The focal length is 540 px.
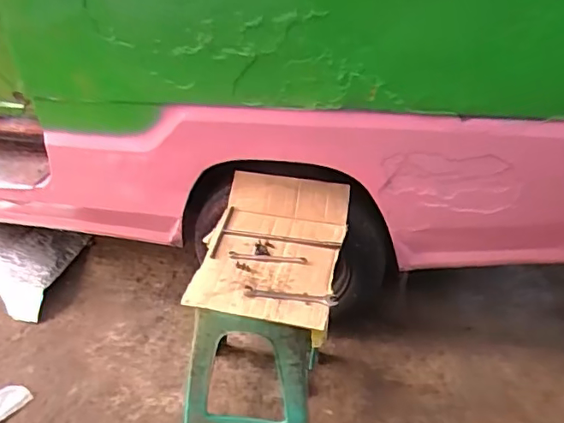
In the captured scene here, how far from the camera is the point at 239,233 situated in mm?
1285

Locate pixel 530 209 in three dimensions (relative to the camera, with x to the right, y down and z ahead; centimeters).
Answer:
(55.9, -0.6, 120.9)

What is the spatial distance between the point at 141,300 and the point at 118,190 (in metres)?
0.438

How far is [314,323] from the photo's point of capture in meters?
1.096

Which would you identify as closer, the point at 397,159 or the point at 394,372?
the point at 397,159

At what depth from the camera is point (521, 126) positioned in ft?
3.572

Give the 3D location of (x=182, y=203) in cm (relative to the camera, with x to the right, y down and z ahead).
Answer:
(-26.6, -2.3, 143.6)

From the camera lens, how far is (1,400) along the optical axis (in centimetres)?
144.1

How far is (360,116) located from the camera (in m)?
1.158

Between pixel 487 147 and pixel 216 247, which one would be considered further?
pixel 216 247

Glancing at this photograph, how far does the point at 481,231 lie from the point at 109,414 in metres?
1.054

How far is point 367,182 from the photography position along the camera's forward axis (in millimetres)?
1267

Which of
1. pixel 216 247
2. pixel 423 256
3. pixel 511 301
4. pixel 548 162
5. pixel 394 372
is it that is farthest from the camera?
pixel 511 301

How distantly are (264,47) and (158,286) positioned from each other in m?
0.962

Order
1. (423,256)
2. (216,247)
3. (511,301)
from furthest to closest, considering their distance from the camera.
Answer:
(511,301)
(423,256)
(216,247)

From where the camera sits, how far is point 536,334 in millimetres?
1636

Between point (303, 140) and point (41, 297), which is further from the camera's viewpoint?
point (41, 297)

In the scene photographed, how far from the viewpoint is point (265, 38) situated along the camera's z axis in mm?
1091

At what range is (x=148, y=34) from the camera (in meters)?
1.139

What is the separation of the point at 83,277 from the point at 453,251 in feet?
3.876

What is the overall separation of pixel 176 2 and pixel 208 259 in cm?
56.0

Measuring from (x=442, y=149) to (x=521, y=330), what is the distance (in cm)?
78.8

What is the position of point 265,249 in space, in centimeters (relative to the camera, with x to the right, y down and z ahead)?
(-3.8, 8.8, 125.4)
